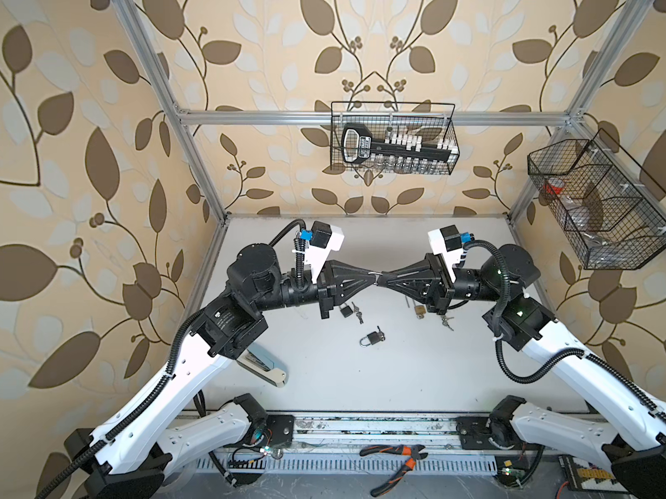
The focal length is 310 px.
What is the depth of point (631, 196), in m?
0.71
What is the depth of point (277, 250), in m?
0.45
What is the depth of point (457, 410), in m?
0.79
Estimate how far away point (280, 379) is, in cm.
80.5
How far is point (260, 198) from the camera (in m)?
1.20
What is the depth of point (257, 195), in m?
1.20
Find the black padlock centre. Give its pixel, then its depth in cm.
(375, 337), 90.6 cm
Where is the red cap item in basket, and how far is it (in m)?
(555, 184), 0.884 m
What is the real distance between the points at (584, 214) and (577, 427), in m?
0.54
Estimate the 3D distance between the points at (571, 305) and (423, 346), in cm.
48.6
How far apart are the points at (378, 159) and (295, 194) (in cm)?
42.7
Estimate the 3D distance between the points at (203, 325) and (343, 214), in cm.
88.4
